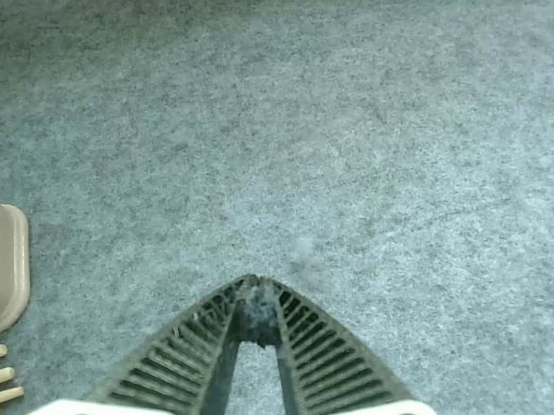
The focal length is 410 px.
Prompt: Is the desk @ column 348, row 124 or the point at column 409, row 288 the nearer one?
Response: The point at column 409, row 288

Prompt: Could you work out the distance between the desk @ column 348, row 124 and the point at column 263, row 396?
Response: Around 155 mm

Prompt: Tell me the distance from the viewpoint to the point at column 517, row 217.
Response: Around 210 mm

Prompt: Depth of the point at column 61, row 397 from the viewer?
Response: Around 184 mm

